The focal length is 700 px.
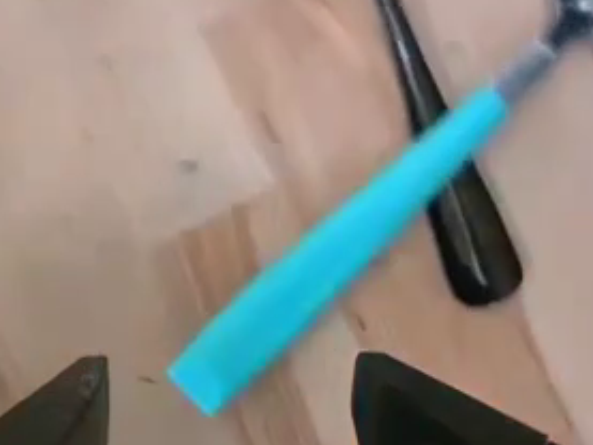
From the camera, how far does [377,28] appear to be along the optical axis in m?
0.197

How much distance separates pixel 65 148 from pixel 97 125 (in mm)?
12

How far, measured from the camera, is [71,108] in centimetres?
19.3

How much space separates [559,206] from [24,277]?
5.87 inches

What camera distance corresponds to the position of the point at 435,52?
0.648ft

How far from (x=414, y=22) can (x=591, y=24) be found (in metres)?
0.043

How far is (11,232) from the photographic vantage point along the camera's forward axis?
192mm

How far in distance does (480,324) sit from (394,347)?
2.4 centimetres

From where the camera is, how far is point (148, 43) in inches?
7.63

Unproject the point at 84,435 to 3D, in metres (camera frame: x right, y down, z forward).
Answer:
(-0.026, 0.026, 0.081)

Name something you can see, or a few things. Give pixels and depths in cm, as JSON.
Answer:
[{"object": "teal-handled spoon", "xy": [335, 266], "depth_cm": 18.5}]

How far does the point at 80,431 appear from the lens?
79mm

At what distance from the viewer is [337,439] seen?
0.197 m

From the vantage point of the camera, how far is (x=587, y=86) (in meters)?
0.200

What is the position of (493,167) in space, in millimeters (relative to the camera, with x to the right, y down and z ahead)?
(51, -14, 199)
